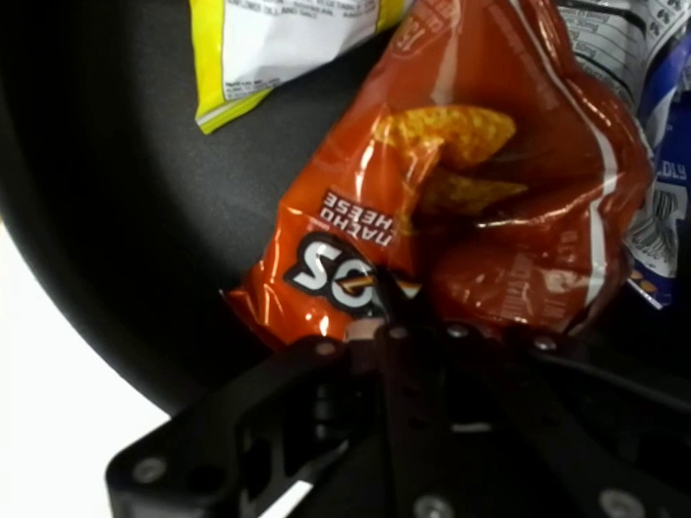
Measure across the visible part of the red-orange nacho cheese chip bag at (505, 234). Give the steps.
Real size ≈ 8.7 cm
Edges: (339, 121), (597, 298)
Size in the image = sqrt((597 - 339)^2 + (298 - 121)^2) = 313 px
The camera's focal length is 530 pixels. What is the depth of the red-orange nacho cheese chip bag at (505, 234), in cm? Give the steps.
Depth = focal length * real size / size in the image = 530 * 8.7 / 313 = 14.7 cm
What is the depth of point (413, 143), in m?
0.140
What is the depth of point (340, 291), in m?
0.158
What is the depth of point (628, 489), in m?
0.072
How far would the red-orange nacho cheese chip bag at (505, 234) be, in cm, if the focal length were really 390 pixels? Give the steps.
Depth = focal length * real size / size in the image = 390 * 8.7 / 313 = 10.8 cm
